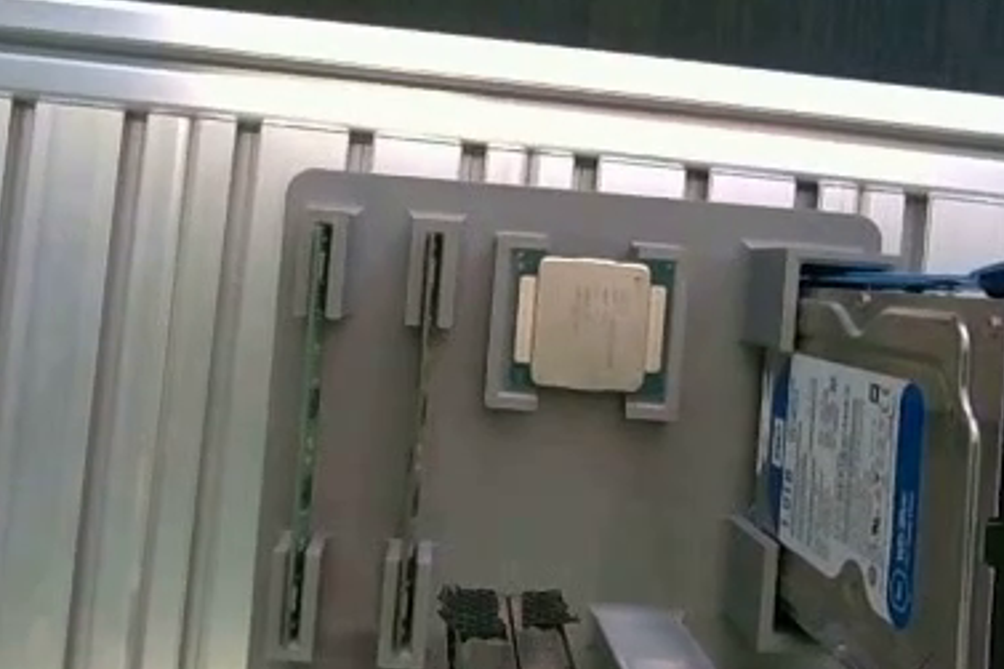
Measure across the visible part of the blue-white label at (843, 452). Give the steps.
Actual size ≈ 5.7 cm
Edges: (835, 575), (849, 365)
Size in the image = sqrt((849 - 835)^2 + (575 - 365)^2) = 210 px
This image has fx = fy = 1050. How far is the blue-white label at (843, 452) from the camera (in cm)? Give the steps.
Distance from the camera = focal length * actual size / size in the image = 1050 * 5.7 / 210 = 28.5 cm
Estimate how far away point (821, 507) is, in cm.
29.9
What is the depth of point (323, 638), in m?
0.353
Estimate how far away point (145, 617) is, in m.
0.362
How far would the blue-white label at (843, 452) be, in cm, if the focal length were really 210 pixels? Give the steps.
Distance from the camera = focal length * actual size / size in the image = 210 * 5.7 / 210 = 5.7 cm
